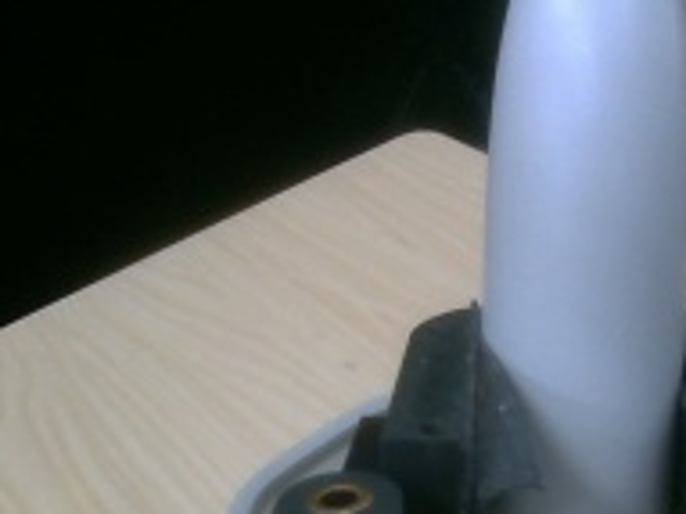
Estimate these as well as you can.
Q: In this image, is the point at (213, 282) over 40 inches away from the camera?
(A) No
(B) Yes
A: A
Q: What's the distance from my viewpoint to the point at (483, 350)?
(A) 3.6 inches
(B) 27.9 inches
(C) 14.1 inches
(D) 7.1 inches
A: A
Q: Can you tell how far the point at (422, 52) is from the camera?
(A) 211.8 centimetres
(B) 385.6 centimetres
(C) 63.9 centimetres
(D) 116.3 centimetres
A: D
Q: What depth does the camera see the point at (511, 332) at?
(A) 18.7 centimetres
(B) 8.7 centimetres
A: B
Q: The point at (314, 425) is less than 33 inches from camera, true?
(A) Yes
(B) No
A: A
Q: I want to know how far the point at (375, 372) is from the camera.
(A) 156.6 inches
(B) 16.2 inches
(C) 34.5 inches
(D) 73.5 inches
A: B
